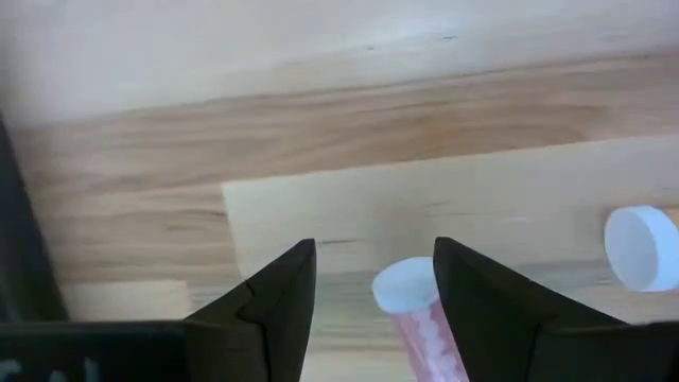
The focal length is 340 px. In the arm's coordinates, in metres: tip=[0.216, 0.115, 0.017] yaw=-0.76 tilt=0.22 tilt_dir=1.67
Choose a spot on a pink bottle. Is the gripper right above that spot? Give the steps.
Pink bottle: at (404, 284)
Spot straight below the gripper: (380, 227)
Error right in the picture ≈ 0.011 m
Error up in the picture ≈ -0.023 m
Picture right, in the arm's axes = (cos(yaw), sin(yaw)) = (cos(-0.76), sin(-0.76)) = (0.725, -0.689)
Picture up, in the arm's axes = (-sin(yaw), cos(yaw)) = (0.689, 0.725)
Move = error right × picture right + error up × picture up = 0.011 × (0.725, -0.689) + (-0.023) × (0.689, 0.725) = (-0.008, -0.024) m
New position = tip + move = (0.216, 0.115) + (-0.008, -0.024) = (0.208, 0.091) m
Distance to move = √((-0.008)² + (-0.024)²) = 0.025 m
Lined up (within 0.02 m)? 0.025 ≥ 0.02, so no
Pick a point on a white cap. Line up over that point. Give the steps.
White cap: at (642, 233)
Spot straight below the gripper: (380, 227)
Error right in the picture ≈ 0.081 m
Error up in the picture ≈ 0.008 m
Picture right, in the arm's axes = (cos(yaw), sin(yaw)) = (cos(-0.76), sin(-0.76)) = (0.725, -0.689)
Picture up, in the arm's axes = (-sin(yaw), cos(yaw)) = (0.689, 0.725)
Move = error right × picture right + error up × picture up = 0.081 × (0.725, -0.689) + 0.008 × (0.689, 0.725) = (0.064, -0.050) m
New position = tip + move = (0.216, 0.115) + (0.064, -0.050) = (0.280, 0.065) m
Distance to move = √(0.064² + (-0.050)²) = 0.081 m
Lined up before the move (within 0.02 m)? 0.081 ≥ 0.02, so no
